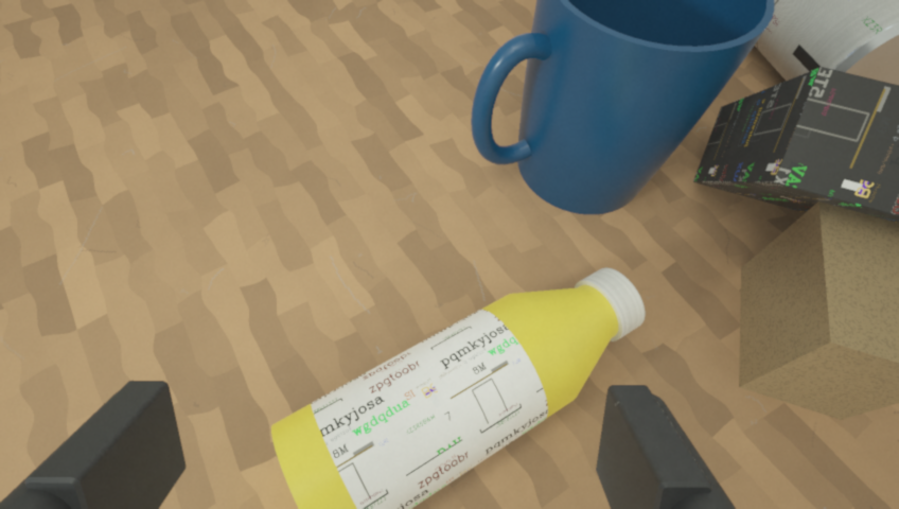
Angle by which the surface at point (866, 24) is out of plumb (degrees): 46 degrees
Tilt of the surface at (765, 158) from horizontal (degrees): 90 degrees
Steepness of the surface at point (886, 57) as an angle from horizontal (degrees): 90 degrees
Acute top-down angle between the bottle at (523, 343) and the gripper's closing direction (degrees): 32 degrees
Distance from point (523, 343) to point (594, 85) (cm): 10.7 centimetres
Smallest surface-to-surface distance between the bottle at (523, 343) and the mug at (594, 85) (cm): 4.8 centimetres
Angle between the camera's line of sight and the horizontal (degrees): 59 degrees
